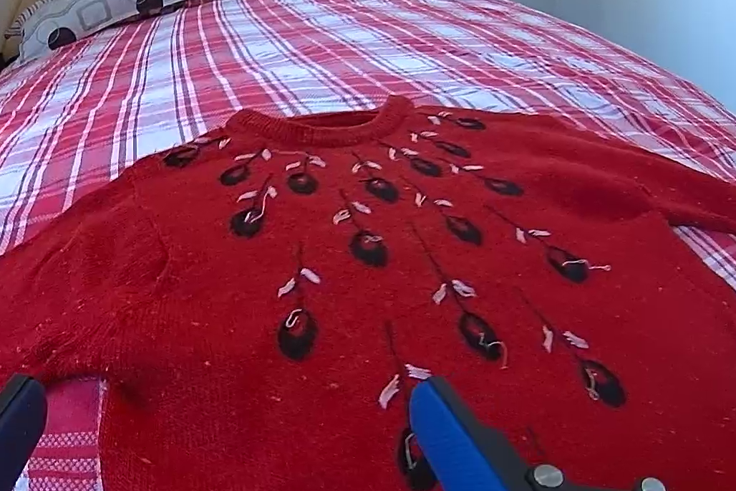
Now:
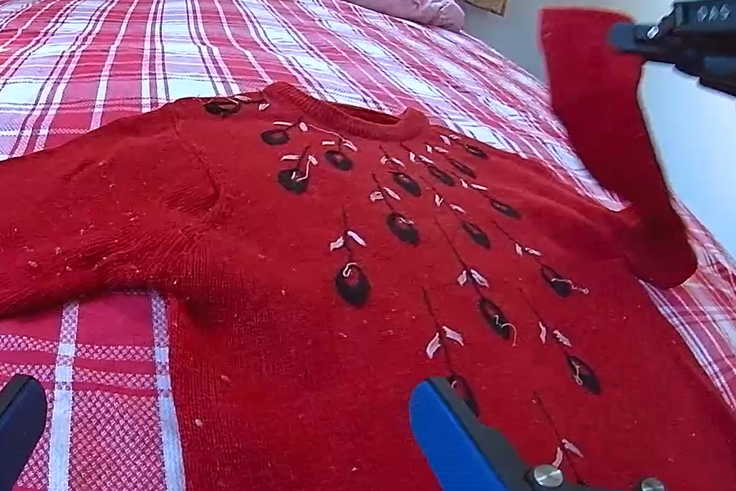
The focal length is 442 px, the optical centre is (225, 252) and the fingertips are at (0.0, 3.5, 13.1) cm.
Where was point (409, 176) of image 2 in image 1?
[385, 180]
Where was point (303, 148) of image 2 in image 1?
[264, 180]
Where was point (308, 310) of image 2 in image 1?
[239, 376]
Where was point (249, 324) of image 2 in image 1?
[175, 401]
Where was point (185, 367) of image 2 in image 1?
[110, 452]
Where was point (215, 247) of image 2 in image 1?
[148, 323]
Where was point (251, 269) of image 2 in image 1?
[185, 339]
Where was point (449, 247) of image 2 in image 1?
[426, 257]
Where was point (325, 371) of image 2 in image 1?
[250, 443]
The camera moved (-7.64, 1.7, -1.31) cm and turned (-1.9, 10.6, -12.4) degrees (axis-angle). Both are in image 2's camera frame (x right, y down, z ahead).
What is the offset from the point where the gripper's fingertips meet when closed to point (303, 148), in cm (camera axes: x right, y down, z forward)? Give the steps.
In image 1: (264, 180)
Lens distortion: small
Without the rotation = (264, 180) rotated by (1.9, -10.6, 12.4) degrees = (199, 166)
Shift in x = 199 − 303 = -104 px
Pixels from centre = 199 − 225 = -26 px
Depth = (focal length × move right − pixels from centre × move ahead) ÷ shift = (442 × (-7.64) − (-26) × (-1.31)) ÷ (-104) = (-3376.88 − 34.06) ÷ (-104) = -3410.94 ÷ (-104) = 32.8 cm
Right of the camera ≈ 6.0 cm
Down from the camera ≈ -7.9 cm
Offset = (right, down, depth) − fingertips = (6.0, -7.9, 32.8) − (0.0, 3.5, 13.1) = (6.0, -11.4, 19.7) cm
Between the fingers? no
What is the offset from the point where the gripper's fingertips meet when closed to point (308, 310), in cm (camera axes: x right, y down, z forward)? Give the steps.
In image 1: (239, 376)
Lens distortion: small
Without the rotation = (239, 376) rotated by (1.9, -10.6, 12.4) degrees = (132, 354)
Shift in x = 132 − 308 = -176 px
Pixels from centre = 132 − 225 = -93 px
Depth = (focal length × move right − pixels from centre × move ahead) ÷ shift = (442 × (-7.64) − (-93) × (-1.31)) ÷ (-176) = (-3376.88 − 121.83) ÷ (-176) = -3498.71 ÷ (-176) = 19.9 cm
Right of the camera = (x − centre x) × depth ÷ focal length = (308 − 225) × 19.9 ÷ 442 = 3.7 cm
Down from the camera = (y − centre y) × depth ÷ focal length = (310 − 252) × 19.9 ÷ 442 = 2.6 cm
Offset = (right, down, depth) − fingertips = (3.7, 2.6, 19.9) − (0.0, 3.5, 13.1) = (3.7, -0.9, 6.8) cm
Between the fingers? no
